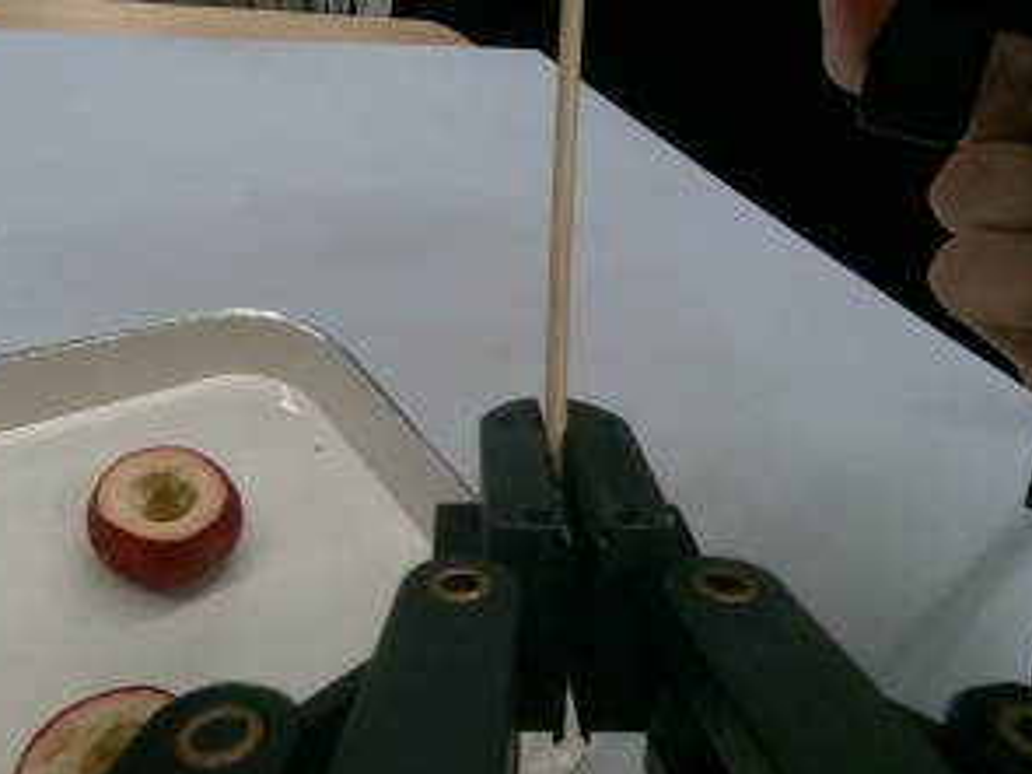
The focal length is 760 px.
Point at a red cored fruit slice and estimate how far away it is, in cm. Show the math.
Pixel: (166, 499)
Edges: (112, 464), (216, 568)
Apparent size = √((216 − 112)² + (568 − 464)²) = 147 px
Physical size ≈ 3.1 cm
Depth = focal length × physical size / apparent size = 760 × 3.1 / 147 = 16.0 cm
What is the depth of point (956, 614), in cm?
23.9
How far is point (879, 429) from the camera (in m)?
0.30
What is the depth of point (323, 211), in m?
0.30
